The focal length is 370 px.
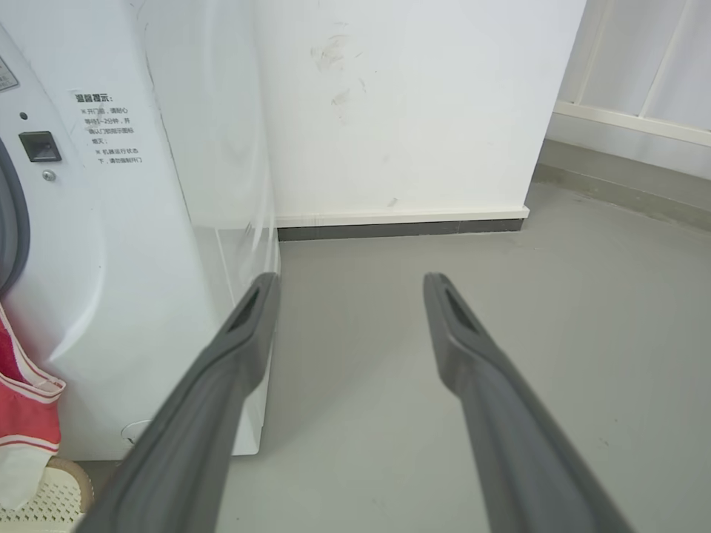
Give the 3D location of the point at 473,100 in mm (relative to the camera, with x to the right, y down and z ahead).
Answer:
(264, -375, 822)

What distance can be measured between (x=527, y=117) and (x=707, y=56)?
698 mm

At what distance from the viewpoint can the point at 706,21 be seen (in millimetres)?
993

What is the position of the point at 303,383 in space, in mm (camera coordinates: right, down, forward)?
(-95, 210, 661)

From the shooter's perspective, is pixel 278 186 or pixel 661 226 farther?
pixel 661 226

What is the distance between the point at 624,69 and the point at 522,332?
3.343 feet

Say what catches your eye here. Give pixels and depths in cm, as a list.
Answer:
- white wall (407, 97): 80.6 cm

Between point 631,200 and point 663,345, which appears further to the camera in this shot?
point 631,200

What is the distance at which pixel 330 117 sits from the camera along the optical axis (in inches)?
32.26

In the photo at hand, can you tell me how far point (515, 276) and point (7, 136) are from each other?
923mm

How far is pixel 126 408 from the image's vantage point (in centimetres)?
42.9

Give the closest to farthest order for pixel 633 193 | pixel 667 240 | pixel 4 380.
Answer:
pixel 4 380
pixel 667 240
pixel 633 193

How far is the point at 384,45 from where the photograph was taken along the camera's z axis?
74.2 centimetres

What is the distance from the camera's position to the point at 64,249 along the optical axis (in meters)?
0.310

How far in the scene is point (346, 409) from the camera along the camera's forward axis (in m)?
0.621

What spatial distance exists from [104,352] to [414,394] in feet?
1.558

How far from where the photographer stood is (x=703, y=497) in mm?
509

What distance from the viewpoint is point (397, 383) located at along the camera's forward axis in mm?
663
